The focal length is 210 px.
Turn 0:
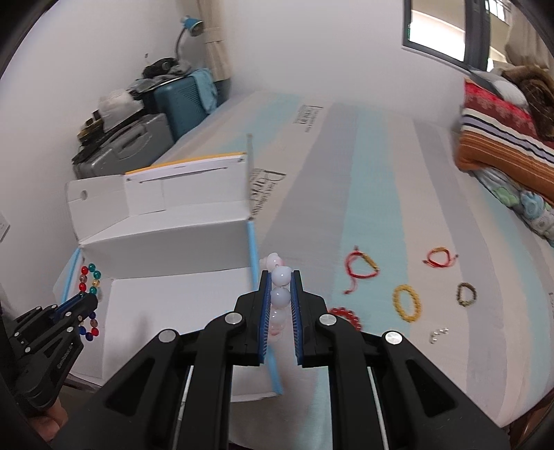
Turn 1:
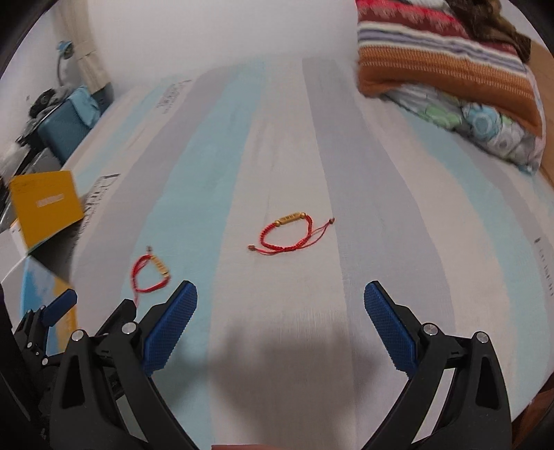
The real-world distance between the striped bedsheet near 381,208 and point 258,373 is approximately 27.2 cm.
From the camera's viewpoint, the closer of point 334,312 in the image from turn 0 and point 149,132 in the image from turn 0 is point 334,312 in the image from turn 0.
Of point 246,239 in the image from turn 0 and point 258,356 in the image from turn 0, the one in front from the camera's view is point 258,356 in the image from turn 0.
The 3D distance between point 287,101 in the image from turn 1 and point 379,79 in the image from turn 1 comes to 30.6 cm.
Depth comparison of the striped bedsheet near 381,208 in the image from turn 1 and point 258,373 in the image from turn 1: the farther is the striped bedsheet near 381,208 in the image from turn 1.
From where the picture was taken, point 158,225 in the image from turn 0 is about 29.0 cm away.
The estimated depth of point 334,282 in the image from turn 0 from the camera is 35.7 cm.
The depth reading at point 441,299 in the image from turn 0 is 31.1 cm.
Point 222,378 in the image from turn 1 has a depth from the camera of 17.3 cm.
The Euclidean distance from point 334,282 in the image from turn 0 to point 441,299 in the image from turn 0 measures 22.4 cm.
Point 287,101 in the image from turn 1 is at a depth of 53.4 cm.
